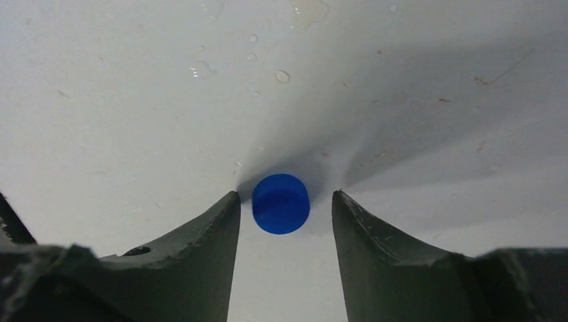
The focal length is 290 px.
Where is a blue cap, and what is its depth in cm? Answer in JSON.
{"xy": [280, 199], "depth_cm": 14.2}
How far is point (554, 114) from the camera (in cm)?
14.8
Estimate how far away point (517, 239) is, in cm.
18.7
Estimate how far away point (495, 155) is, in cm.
15.6
